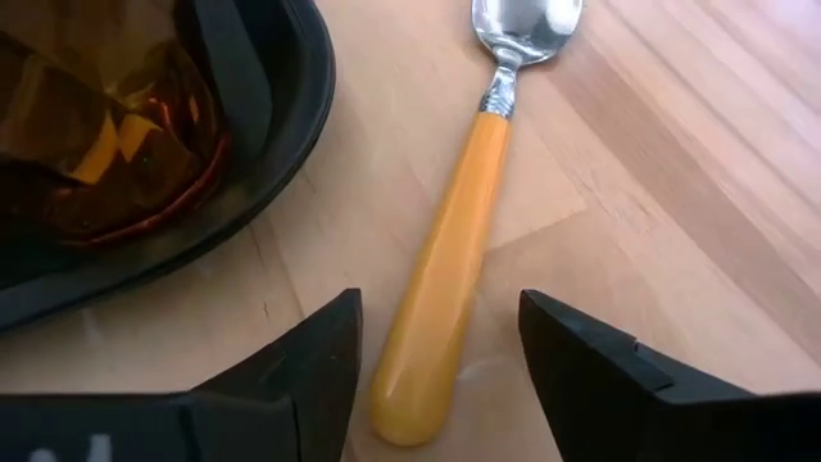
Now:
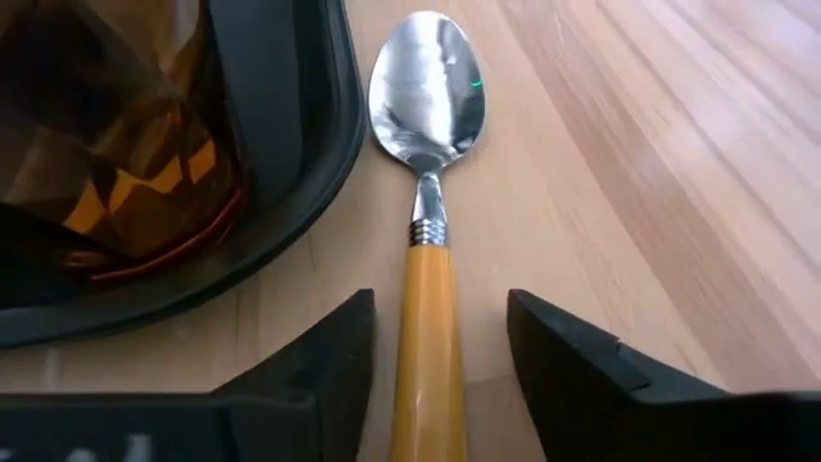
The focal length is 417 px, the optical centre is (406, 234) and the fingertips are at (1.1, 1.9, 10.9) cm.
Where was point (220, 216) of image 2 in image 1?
[212, 163]
